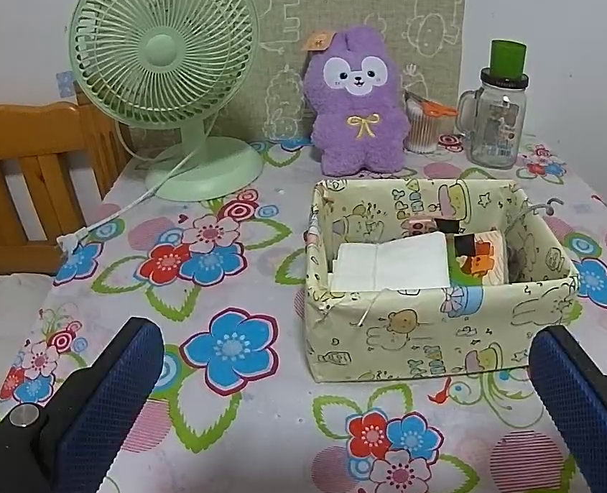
The camera sees the green desk fan near column 167, row 67 at a depth of 16.6 inches.
Comparing the green lid near column 507, row 60 and the folded white cloth near column 391, row 261, the more distant object is the green lid.
Comparing how far the purple plush rabbit near column 355, row 111 and the pale yellow fabric box near column 439, row 333 are from the camera, the farther is the purple plush rabbit.
The estimated distance from the folded white cloth near column 391, row 261 to the green lid near column 507, row 60 is 15.3 inches.
